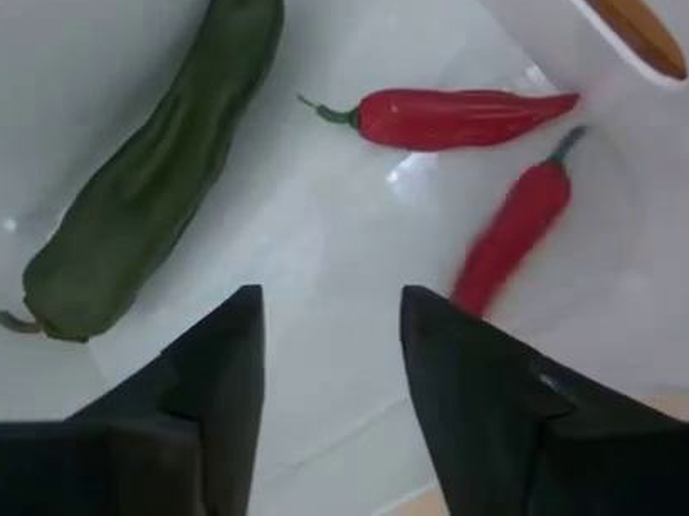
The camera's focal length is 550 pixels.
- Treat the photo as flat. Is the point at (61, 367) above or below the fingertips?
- In the photo, the point at (61, 367) is below the fingertips.
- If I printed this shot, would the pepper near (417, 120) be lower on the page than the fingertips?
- No.
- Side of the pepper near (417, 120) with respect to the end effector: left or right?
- right
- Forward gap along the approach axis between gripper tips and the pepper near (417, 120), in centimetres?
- Something like 5.6 cm.
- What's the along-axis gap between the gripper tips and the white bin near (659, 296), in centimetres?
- I'd say 3.0 cm.
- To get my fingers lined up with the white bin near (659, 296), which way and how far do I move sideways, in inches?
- That's 3.5 in right.
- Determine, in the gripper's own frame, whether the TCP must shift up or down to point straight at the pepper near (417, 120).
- You'd move up.
